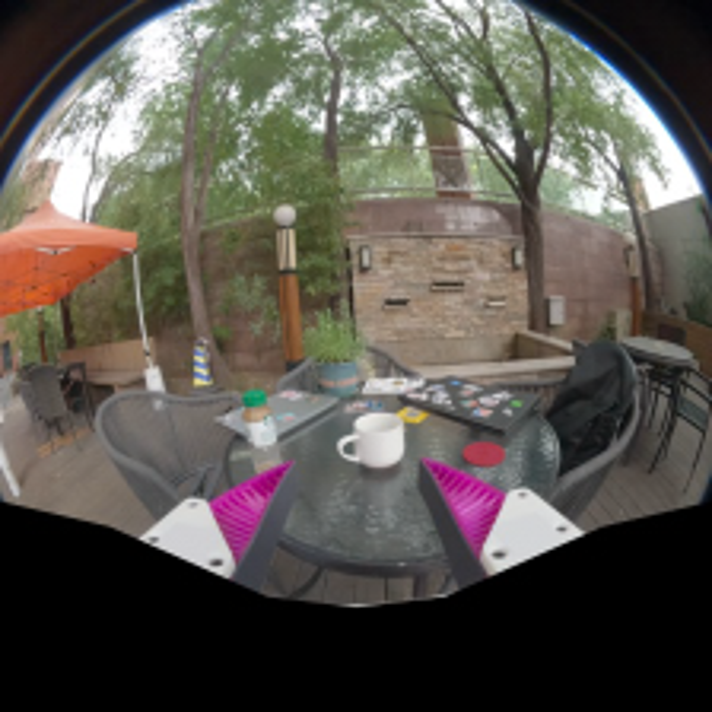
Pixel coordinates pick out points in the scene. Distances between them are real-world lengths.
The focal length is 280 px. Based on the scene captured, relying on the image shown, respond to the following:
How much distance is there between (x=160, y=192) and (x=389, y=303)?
3.80m

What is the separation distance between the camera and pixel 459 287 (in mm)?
3699

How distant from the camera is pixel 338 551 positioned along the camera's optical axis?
11.25 inches

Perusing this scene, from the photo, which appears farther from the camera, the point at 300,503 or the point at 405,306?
the point at 405,306

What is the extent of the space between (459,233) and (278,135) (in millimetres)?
2998

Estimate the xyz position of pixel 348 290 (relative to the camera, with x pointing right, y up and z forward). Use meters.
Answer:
(-0.114, 0.885, 3.788)

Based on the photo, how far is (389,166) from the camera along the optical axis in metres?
3.46

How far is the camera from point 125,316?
9.606 feet

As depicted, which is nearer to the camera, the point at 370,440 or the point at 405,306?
the point at 370,440

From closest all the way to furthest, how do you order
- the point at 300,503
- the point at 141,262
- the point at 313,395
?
the point at 300,503
the point at 313,395
the point at 141,262

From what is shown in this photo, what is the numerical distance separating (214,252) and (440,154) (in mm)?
3722

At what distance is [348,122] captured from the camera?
324.0 cm

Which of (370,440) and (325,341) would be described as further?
(325,341)

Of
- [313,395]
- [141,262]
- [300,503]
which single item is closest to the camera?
[300,503]

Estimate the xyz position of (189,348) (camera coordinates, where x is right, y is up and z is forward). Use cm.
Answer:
(-244.5, 9.8, 354.6)

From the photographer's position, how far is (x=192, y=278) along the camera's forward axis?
9.676 feet

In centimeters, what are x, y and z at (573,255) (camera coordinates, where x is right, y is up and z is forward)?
(387.3, 176.1, 354.0)

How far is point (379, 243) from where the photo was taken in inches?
143.08

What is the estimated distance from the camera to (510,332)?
377.3 centimetres

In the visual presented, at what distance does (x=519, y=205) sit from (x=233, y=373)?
5.21 metres

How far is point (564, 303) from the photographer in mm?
3701

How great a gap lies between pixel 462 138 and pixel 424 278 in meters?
2.69

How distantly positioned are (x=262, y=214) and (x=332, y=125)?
1.84m
